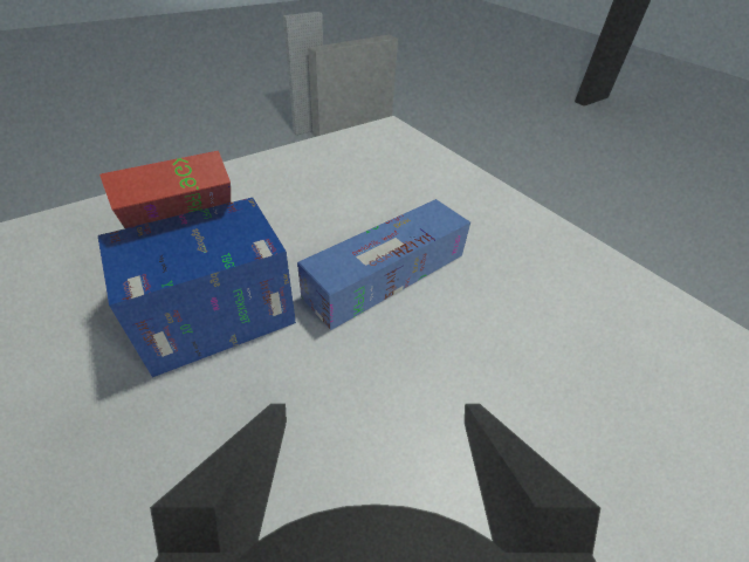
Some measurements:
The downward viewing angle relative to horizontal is 45°.
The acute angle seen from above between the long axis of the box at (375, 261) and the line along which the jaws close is 39°.
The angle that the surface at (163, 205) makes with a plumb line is 32°.
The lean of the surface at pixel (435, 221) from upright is 90°.
